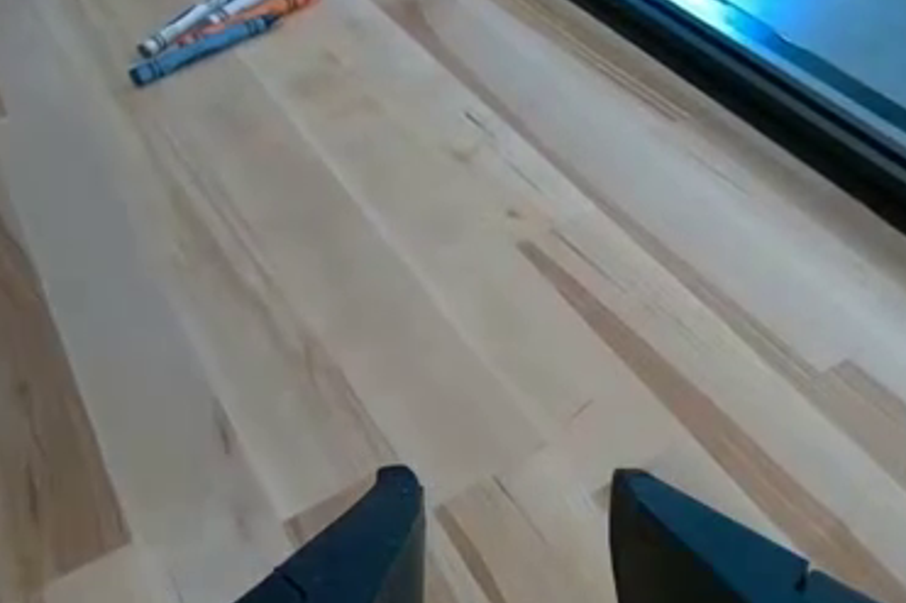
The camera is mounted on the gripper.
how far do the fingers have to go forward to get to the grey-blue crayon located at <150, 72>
roughly 35.2 centimeters

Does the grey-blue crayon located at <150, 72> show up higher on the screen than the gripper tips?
yes

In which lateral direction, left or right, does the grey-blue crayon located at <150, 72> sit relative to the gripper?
left

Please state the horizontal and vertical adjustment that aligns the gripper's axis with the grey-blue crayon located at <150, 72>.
left 17.4 centimeters and up 5.5 centimeters

